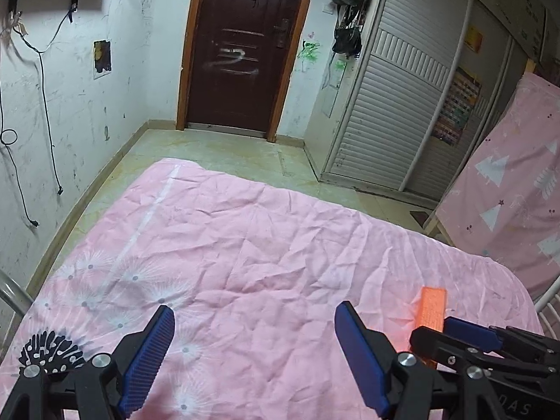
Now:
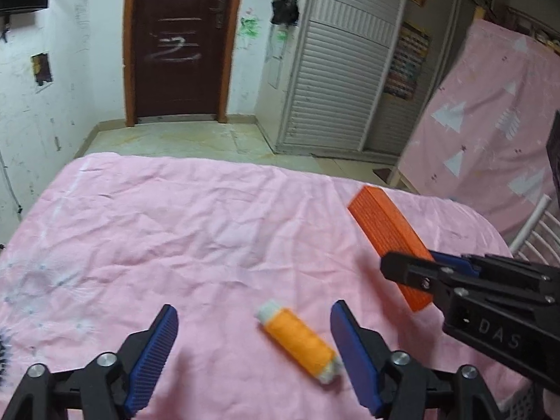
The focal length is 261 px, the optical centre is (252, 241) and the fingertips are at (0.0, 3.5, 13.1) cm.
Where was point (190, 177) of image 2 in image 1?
[287, 209]
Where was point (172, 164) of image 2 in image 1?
[269, 192]
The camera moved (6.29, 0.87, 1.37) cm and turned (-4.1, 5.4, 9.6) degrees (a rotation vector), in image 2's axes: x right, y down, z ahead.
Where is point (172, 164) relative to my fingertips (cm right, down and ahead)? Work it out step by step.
In image 1: (269, 192)
Lens distortion: too large to triangulate
Depth ~ 24.7 cm
Right of the camera ~ -8.1 cm
Down from the camera ~ -7.8 cm
From the fingertips = (right, down, depth) - fingertips = (-8.1, -7.8, 24.7) - (0.0, 3.5, 13.1) = (-8.1, -11.3, 11.6) cm
Between the fingers? no
